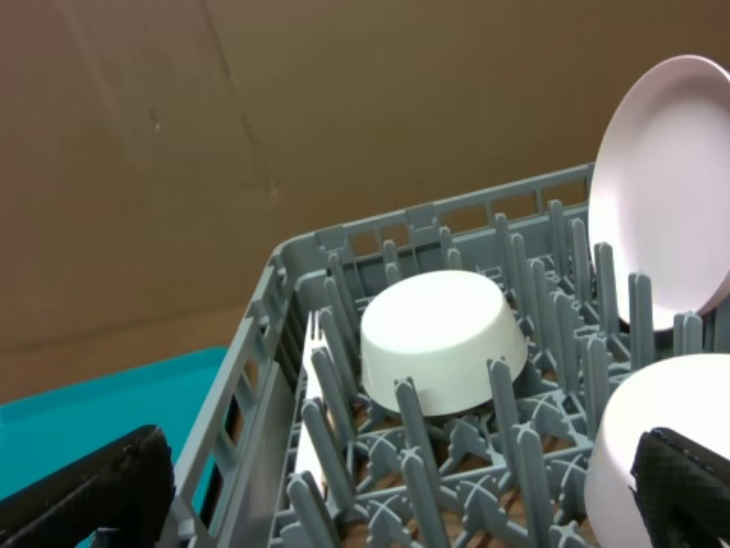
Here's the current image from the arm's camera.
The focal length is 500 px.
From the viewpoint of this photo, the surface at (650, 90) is 13.6 inches away.
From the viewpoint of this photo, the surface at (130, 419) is 18.9 inches away.
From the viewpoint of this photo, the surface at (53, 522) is 2.7 inches away.
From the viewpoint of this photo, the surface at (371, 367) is 12.6 inches away.
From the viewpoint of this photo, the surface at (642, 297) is 12.0 inches away.
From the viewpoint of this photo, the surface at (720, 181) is 11.5 inches away.
